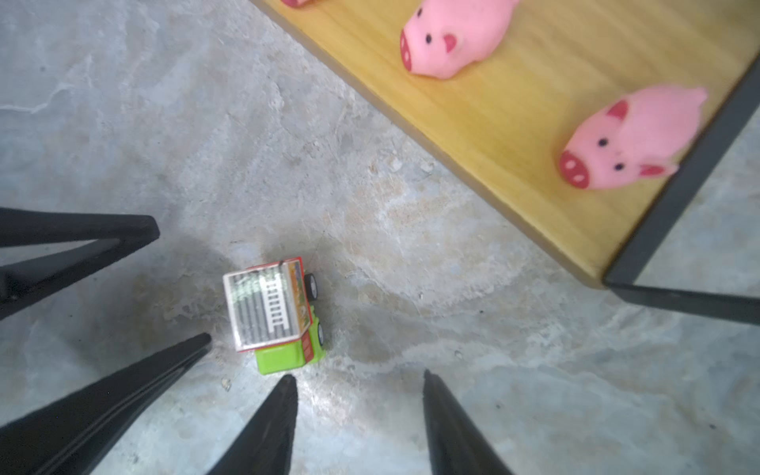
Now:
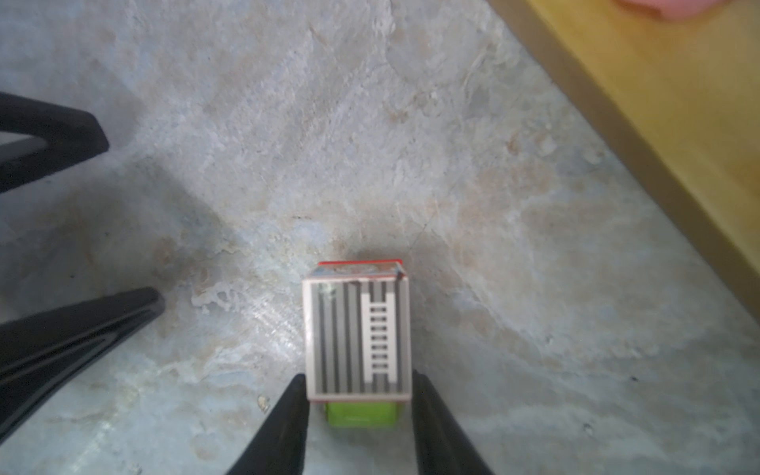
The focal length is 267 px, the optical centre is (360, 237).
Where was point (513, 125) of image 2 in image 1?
[372, 154]
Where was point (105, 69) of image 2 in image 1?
[85, 161]
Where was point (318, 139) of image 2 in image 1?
[241, 185]
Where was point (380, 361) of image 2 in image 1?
[277, 317]
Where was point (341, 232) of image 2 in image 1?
[266, 247]
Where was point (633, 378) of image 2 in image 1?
[481, 311]
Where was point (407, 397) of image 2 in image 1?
[297, 336]
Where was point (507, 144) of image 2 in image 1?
[370, 167]
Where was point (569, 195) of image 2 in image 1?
[416, 194]
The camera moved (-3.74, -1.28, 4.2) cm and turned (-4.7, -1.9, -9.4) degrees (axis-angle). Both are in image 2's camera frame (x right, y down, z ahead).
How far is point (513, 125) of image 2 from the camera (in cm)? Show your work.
Match in image 1: (372, 154)
Lens distortion: small
With the camera's turn undone = (372, 154) rotated by (4.7, 1.9, 9.4) degrees = (397, 133)
Parallax in x = 397 - 513 = -116 px
Pixels from centre = 397 - 360 = 37 px
Depth = (focal length * move right - pixels from centre * move ahead) / parallax = (267 * (-3.74) - 37 * 4.2) / (-116) = (-998.58 - 155.4) / (-116) = -1153.98 / (-116) = 9.9 cm
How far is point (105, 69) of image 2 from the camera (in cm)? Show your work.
Match in image 1: (85, 161)
Lens distortion: small, but non-square pixels can throw off triangulation
Depth: about 10.7 cm
